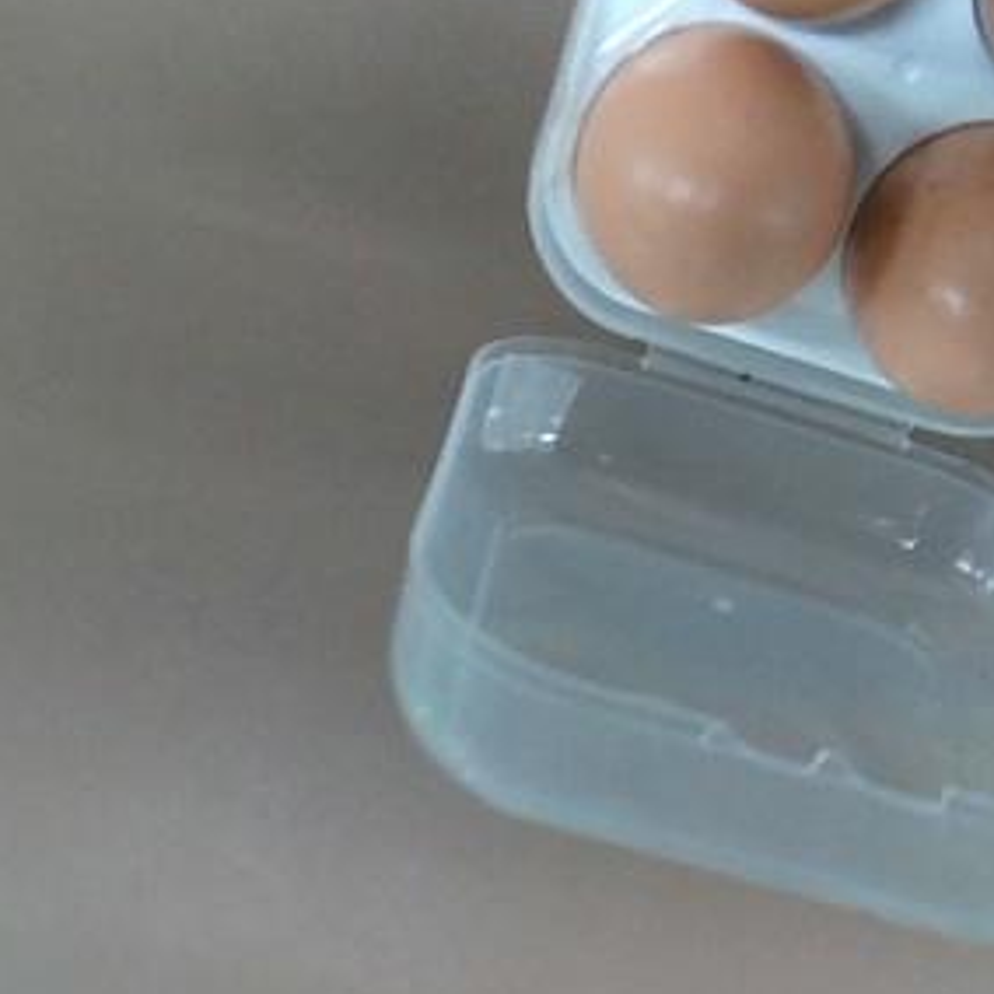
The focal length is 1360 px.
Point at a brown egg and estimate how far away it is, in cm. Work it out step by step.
Pixel: (719, 173)
Edge pixels: (611, 74), (814, 277)
Size in the image = √((814 - 611)² + (277 - 74)²) = 287 px
True size ≈ 4.3 cm
Distance from the camera = focal length × true size / size in the image = 1360 × 4.3 / 287 = 20.4 cm
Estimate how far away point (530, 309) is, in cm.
26.7
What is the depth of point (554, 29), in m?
0.235
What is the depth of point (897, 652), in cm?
24.1
